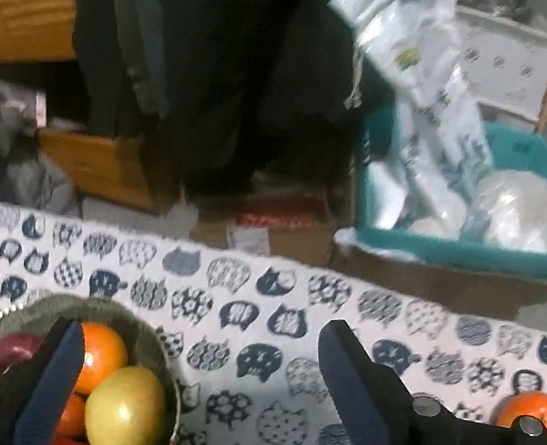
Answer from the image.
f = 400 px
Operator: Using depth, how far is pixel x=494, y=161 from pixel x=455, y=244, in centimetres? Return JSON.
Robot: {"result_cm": 26.8}
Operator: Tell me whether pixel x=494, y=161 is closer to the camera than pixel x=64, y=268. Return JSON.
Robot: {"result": false}
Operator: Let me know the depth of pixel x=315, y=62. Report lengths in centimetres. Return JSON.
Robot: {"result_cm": 53.5}
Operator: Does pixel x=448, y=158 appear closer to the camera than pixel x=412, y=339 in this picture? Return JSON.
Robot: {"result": false}
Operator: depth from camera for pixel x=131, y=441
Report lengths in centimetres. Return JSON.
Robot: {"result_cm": 24.4}
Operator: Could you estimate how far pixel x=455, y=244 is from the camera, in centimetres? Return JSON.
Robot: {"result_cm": 45.8}
